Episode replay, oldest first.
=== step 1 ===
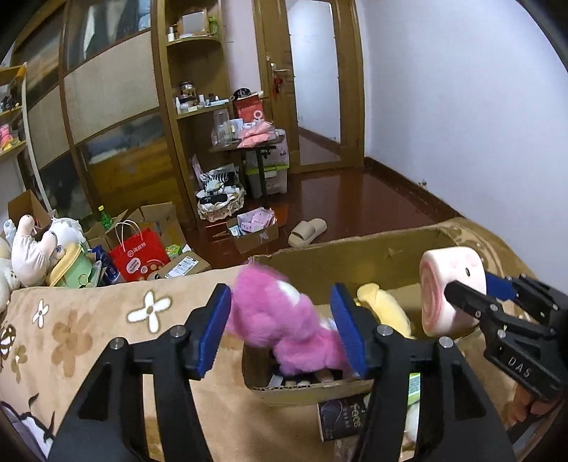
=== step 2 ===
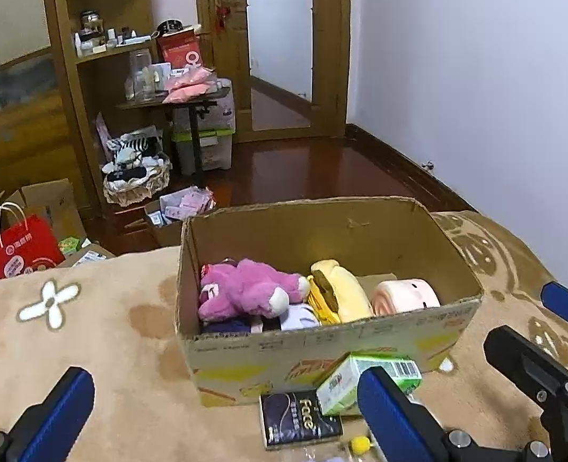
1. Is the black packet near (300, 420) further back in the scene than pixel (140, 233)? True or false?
false
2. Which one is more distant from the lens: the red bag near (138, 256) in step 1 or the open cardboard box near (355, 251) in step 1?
red bag
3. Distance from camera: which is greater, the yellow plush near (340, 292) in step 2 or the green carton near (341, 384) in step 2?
yellow plush
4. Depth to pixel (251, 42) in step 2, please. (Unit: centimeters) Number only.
174
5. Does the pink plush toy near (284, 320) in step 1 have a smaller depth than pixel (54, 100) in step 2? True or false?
true
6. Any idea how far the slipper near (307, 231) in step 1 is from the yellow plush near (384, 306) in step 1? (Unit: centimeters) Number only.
89
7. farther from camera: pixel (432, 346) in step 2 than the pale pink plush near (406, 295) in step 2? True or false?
false
